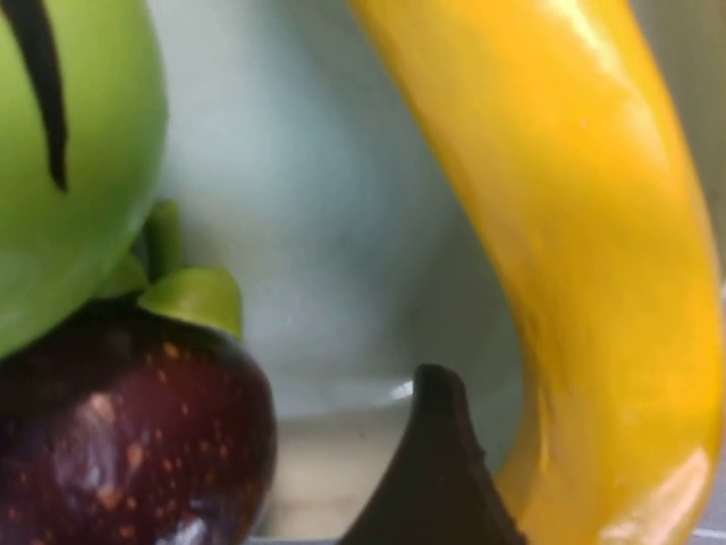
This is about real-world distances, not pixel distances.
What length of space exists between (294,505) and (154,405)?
0.079 meters

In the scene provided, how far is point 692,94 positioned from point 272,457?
0.350ft

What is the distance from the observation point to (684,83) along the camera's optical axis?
4.89 inches

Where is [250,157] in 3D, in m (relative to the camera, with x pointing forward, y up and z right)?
(0.141, 0.026, -0.022)

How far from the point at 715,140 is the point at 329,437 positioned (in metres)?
0.117

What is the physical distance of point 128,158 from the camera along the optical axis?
0.095 m

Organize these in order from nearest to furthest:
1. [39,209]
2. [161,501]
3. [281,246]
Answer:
[39,209] → [161,501] → [281,246]

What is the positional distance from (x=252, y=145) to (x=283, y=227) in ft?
0.064

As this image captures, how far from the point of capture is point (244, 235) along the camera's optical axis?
0.498 ft

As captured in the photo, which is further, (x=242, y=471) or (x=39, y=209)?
(x=242, y=471)

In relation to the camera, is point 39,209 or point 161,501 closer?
point 39,209

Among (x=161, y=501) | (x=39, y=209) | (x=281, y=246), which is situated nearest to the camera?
(x=39, y=209)

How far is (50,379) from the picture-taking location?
12.0 centimetres

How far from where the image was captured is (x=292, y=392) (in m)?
0.178

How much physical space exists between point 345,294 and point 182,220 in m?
0.040

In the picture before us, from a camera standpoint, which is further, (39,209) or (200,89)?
(200,89)

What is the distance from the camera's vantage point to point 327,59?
129 mm

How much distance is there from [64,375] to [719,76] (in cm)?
12.7

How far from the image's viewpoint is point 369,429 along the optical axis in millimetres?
183

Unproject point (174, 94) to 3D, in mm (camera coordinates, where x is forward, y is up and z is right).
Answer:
(134, 36, -36)

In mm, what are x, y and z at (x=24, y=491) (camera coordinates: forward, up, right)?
(117, -35, -56)

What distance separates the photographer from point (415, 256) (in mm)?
151

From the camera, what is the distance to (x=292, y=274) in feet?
0.514
